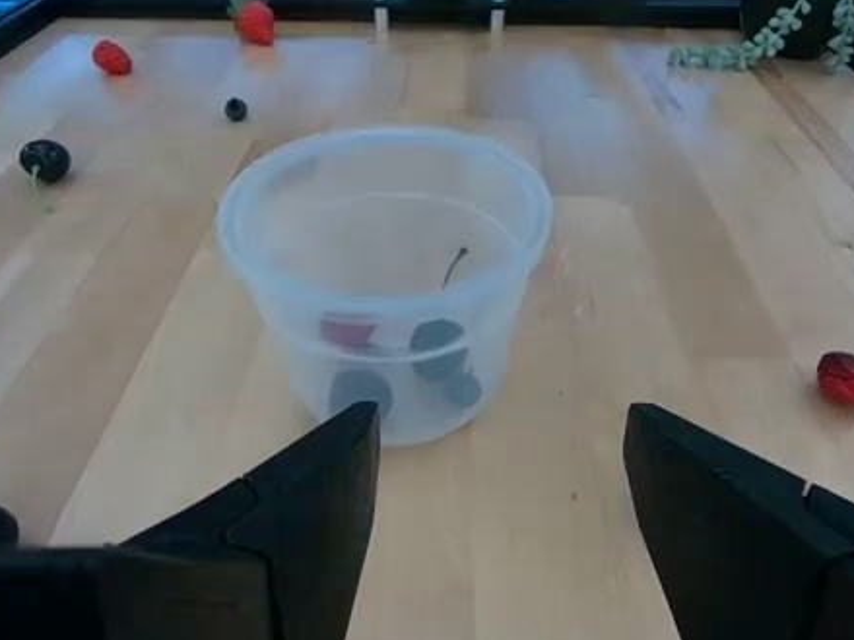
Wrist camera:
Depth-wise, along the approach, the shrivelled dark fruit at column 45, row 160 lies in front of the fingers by 27 centimeters.
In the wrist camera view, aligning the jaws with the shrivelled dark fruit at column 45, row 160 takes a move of 24 centimeters left and 2 centimeters up.
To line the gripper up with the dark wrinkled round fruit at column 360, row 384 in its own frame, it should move 4 centimeters left and 3 centimeters down.
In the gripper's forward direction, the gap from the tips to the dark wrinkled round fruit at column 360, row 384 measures 8 centimeters.
